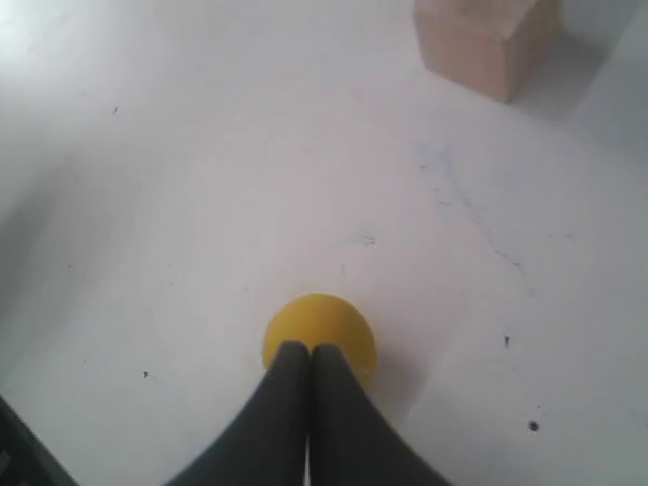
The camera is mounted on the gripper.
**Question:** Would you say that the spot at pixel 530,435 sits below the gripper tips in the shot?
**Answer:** Yes

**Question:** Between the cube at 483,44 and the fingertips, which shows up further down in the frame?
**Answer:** The fingertips

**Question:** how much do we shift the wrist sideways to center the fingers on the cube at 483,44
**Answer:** Right by 9.8 cm

